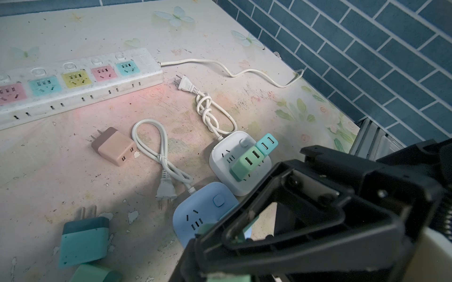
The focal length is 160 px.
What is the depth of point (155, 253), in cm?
21.5
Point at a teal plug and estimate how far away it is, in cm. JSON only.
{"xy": [83, 241], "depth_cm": 18.2}
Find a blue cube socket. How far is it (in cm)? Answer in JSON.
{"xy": [195, 216], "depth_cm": 22.0}
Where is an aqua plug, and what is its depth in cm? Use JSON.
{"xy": [266, 143], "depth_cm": 25.4}
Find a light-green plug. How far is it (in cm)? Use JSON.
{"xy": [245, 162], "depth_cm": 23.0}
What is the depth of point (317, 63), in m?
0.543
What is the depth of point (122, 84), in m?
0.285
